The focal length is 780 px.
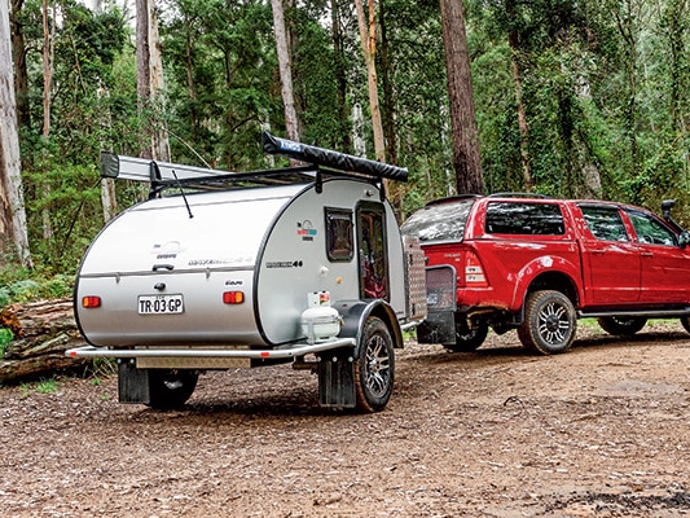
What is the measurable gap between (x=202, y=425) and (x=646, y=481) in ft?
13.1

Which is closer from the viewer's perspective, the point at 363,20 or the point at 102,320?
the point at 102,320

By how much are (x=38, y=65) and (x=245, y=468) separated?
35823 millimetres

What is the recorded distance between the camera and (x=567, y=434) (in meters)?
5.92

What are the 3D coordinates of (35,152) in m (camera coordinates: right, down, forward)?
(-8.93, -3.08, 22.64)

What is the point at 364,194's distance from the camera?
8.06 m

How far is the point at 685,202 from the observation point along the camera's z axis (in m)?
16.2

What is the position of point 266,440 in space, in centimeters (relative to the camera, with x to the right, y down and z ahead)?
(-63, 146, 623)

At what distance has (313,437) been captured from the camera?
628 cm

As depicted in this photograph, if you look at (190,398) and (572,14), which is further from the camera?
(572,14)

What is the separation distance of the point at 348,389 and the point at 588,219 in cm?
517

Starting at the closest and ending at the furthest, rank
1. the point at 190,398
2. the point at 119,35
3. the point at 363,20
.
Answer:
the point at 190,398 < the point at 363,20 < the point at 119,35

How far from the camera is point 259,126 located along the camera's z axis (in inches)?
1191

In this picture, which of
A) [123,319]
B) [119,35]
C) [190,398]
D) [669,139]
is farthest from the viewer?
[119,35]

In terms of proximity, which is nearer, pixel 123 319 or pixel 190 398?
pixel 123 319

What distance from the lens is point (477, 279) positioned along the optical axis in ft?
30.9

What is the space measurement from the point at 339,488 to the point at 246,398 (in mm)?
4147

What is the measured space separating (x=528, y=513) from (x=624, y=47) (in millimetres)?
19512

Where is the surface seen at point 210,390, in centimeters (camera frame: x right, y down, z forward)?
(-161, 157, 934)

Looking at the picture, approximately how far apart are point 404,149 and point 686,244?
15.6m

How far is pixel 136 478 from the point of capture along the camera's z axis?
17.0ft

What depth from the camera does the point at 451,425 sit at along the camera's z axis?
647 centimetres

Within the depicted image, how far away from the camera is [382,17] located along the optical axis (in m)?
22.9
